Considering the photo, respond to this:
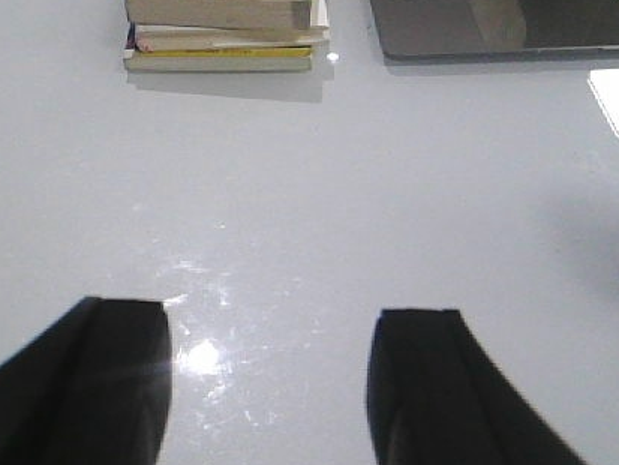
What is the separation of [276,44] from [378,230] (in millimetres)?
191

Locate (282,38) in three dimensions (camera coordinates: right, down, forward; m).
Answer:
(-0.022, -0.156, 0.583)

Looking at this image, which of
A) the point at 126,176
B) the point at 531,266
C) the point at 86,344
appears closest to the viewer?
the point at 86,344

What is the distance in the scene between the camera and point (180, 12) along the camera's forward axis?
0.561 m

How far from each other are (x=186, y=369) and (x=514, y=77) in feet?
1.189

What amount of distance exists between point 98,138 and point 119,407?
1.564 ft

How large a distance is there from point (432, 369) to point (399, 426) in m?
0.011

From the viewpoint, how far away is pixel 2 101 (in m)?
0.562

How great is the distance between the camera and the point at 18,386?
0.288ft

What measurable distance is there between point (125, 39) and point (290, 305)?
1.004 feet

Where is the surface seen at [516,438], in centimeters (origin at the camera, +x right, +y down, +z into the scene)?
(2.3, 2.3, 8.7)

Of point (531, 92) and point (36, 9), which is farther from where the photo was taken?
point (36, 9)

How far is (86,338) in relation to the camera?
0.344 feet

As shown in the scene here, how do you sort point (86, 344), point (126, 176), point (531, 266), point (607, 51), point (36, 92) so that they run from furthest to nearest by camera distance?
point (607, 51), point (36, 92), point (126, 176), point (531, 266), point (86, 344)

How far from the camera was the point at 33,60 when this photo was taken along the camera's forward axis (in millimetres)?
597

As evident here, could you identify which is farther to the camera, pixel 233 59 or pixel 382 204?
pixel 233 59

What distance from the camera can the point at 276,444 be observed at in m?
0.396

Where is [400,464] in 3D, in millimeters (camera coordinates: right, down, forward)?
(11, 27, 91)

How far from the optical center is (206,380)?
41.7cm

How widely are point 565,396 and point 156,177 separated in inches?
11.65

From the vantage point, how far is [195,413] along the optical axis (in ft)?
1.329

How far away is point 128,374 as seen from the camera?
0.319ft

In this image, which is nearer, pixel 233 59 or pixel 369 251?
pixel 369 251
